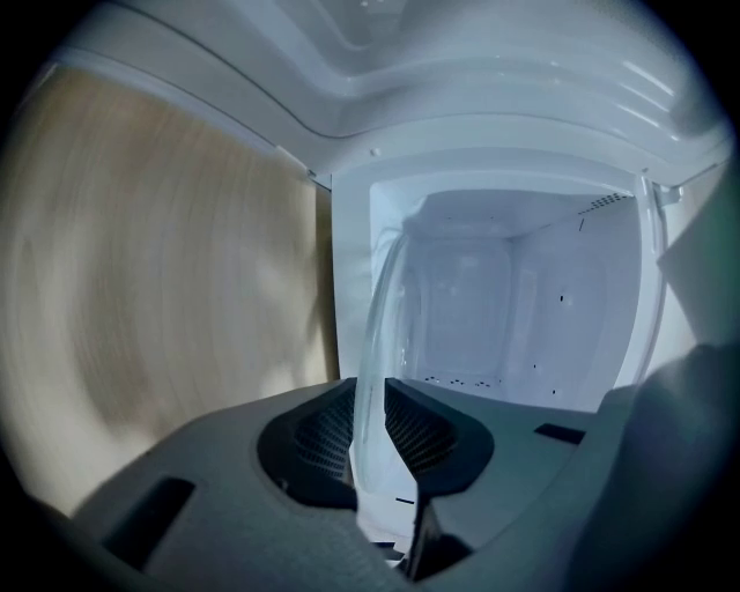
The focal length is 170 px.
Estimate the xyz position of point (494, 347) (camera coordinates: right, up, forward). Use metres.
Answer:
(0.241, -0.104, 0.291)

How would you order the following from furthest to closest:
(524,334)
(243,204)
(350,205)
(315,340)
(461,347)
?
(461,347)
(524,334)
(315,340)
(350,205)
(243,204)

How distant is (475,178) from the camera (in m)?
0.079

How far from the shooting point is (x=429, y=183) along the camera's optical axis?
0.301 feet

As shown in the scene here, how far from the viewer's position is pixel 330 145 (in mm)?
68

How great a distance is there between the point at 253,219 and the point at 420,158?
90 mm

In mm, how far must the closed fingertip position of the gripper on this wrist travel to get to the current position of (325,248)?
100

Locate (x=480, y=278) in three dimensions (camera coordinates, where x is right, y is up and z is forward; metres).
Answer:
(0.203, 0.030, 0.290)

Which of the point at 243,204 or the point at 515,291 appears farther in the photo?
the point at 515,291

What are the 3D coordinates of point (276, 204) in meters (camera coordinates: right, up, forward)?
(-0.053, 0.051, 0.086)

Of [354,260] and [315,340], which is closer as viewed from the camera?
[354,260]

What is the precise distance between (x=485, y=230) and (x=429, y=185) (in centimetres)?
22.2

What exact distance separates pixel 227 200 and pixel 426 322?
351 mm

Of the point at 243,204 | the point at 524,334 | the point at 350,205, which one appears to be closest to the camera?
the point at 243,204

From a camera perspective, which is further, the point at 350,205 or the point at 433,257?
the point at 433,257

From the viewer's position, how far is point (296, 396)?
0.248ft

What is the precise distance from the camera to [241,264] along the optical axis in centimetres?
7.2

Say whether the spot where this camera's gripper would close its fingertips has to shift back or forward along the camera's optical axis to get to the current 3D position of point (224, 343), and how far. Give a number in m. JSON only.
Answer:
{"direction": "back", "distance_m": 0.043}

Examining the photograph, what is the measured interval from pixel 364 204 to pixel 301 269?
5.8 centimetres

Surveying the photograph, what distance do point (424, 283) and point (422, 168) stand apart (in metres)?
0.271

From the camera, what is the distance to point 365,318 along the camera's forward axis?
0.365ft

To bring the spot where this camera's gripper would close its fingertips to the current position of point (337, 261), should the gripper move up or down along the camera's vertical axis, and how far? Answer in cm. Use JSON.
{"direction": "up", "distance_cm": 7.4}

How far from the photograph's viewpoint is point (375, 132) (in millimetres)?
61

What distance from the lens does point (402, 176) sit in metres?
0.087

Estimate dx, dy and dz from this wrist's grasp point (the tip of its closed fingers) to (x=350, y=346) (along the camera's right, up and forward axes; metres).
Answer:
(-0.021, 0.018, 0.006)

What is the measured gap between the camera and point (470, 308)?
12.05 inches

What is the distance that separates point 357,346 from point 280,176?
0.116m
